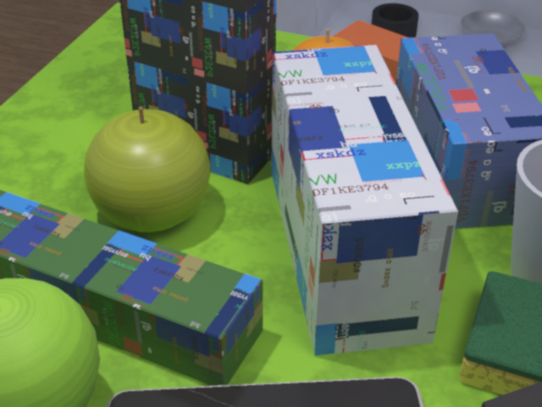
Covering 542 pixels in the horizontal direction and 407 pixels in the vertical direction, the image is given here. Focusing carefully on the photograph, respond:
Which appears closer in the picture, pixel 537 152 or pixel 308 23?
pixel 537 152

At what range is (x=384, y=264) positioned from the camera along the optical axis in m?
0.41

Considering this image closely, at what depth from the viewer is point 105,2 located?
2.65m

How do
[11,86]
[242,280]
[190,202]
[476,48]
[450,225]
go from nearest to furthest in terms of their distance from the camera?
[450,225], [242,280], [190,202], [476,48], [11,86]

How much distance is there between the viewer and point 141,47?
54.0 cm

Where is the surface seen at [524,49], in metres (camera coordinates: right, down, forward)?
(0.560, -0.340, 1.848)

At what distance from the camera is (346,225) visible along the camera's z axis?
0.39 m

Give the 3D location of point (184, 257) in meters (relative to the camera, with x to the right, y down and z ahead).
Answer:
(-0.047, 0.029, 0.451)

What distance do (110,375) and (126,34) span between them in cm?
22.3

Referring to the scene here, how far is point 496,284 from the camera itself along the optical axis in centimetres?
45.9

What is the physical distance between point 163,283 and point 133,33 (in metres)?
0.18

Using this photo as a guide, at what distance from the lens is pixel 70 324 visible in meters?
0.38

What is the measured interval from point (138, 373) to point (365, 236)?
143mm

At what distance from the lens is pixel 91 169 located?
49.4 cm

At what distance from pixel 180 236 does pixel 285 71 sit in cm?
12.2

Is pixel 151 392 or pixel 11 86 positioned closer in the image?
pixel 151 392

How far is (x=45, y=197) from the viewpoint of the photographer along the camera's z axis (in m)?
0.55
